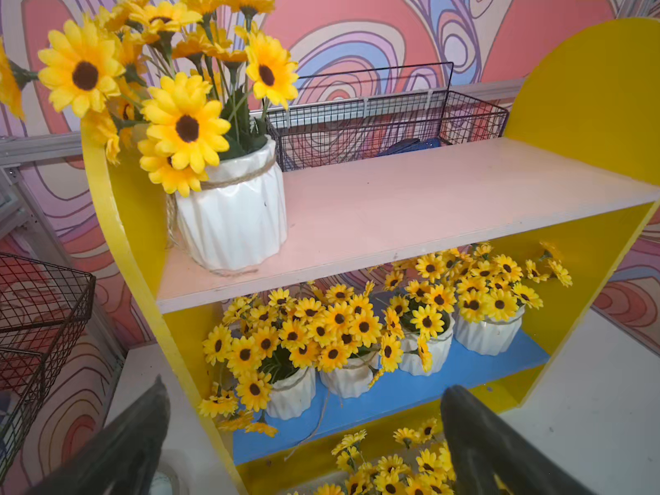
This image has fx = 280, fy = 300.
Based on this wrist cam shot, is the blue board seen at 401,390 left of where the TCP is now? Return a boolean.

False

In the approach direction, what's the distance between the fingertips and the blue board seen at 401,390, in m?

Roughly 0.206 m

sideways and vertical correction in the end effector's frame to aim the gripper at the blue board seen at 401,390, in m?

Right by 0.144 m and down by 0.273 m

